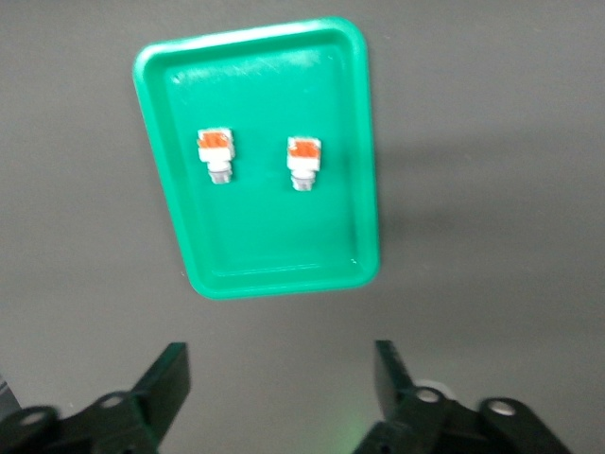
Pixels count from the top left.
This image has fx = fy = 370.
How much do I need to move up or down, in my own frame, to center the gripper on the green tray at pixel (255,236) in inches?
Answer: up: 0.9 in
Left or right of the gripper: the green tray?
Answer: left
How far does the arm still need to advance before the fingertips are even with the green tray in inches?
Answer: 14.0 in
